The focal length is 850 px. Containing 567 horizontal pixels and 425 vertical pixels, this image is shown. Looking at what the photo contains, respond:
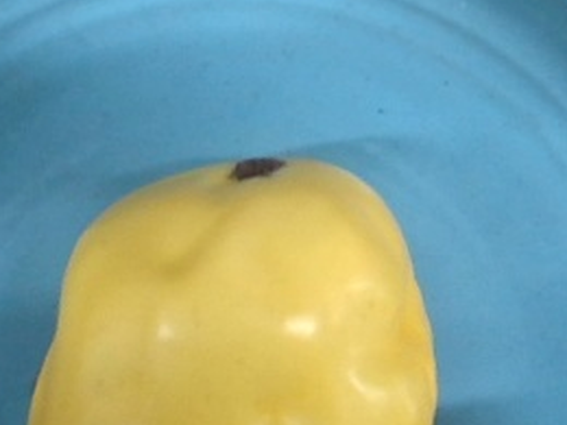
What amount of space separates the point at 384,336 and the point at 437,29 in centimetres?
5.1

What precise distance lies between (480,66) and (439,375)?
58 millimetres

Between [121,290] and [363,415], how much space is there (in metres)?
0.04

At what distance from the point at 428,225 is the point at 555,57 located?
37 millimetres

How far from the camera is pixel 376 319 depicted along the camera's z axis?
0.406ft

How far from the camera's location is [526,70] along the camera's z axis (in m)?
0.14

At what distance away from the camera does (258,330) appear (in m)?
0.12

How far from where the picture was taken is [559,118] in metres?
0.14

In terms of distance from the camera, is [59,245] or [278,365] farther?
[59,245]

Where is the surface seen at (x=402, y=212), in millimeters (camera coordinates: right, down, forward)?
(21, 0, 152)

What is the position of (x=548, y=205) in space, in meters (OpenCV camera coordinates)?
(0.046, -0.001, 0.148)

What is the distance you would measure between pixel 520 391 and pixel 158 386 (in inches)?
2.87

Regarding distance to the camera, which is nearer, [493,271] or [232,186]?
[232,186]

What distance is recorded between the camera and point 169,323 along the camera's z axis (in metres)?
0.12

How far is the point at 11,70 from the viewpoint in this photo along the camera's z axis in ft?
0.47

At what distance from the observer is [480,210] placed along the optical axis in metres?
0.15

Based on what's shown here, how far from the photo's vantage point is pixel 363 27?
0.14 meters

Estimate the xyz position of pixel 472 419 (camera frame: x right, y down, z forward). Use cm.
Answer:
(3.5, 3.9, 16.2)

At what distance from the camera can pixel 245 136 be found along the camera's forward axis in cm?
14.9

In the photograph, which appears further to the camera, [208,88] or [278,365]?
[208,88]
